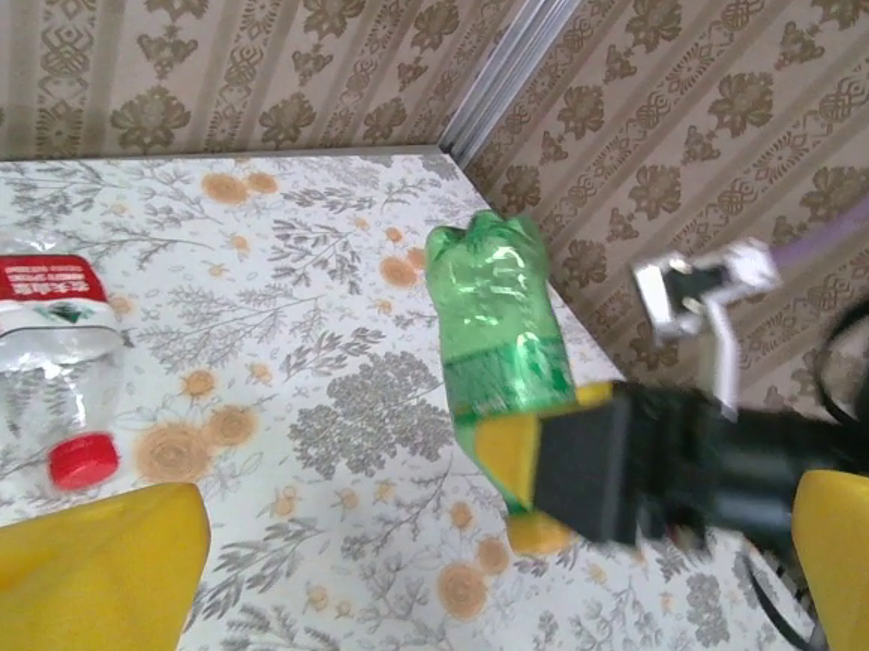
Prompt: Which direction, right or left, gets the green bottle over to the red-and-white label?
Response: left

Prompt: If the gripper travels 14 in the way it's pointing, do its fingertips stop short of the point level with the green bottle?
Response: no

